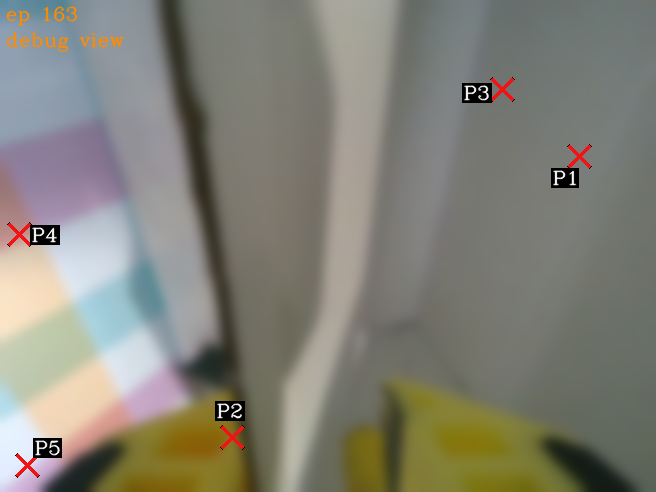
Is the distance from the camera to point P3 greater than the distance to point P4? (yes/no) No
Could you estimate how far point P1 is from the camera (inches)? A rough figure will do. 6
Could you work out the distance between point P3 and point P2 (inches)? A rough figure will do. 6
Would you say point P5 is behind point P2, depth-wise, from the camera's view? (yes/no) Yes
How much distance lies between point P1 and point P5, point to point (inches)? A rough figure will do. 24
